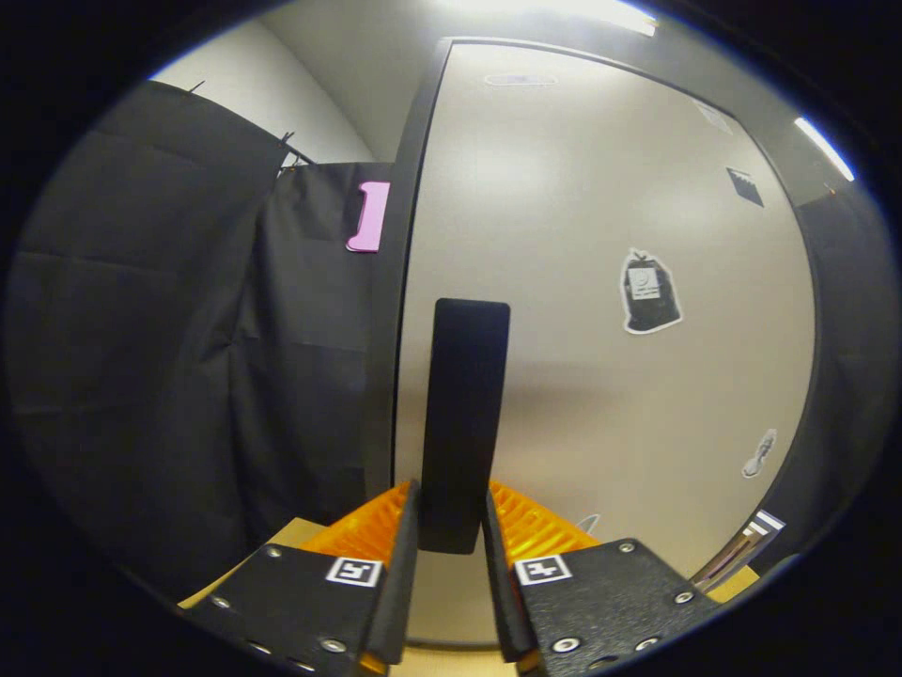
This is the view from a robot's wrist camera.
Question: Can you tell whether the black vertical handle is broader than 6 centimetres? Format: JSON
Answer: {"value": false}

Question: Give the depth of the black-and-white sticker near column 541, row 570 relative to the camera. Give it in centimetres. Format: JSON
Answer: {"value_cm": 5.6}

